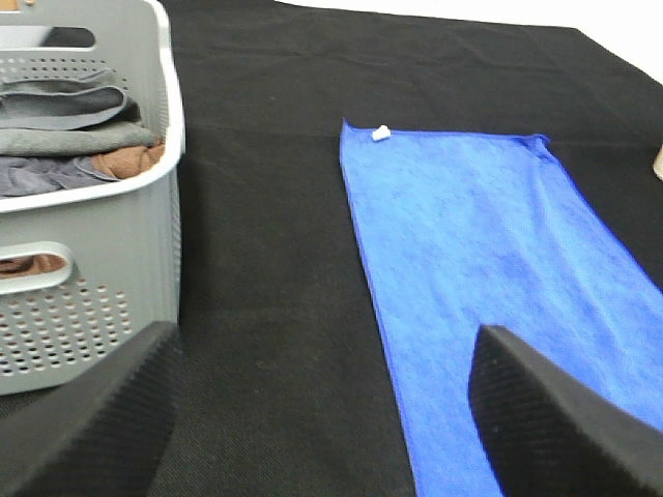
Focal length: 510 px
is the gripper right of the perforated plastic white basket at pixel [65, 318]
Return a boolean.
true
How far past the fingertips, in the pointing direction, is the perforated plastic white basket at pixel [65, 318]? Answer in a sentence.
The gripper's remaining advance to be level with the perforated plastic white basket at pixel [65, 318] is 20.6 cm.
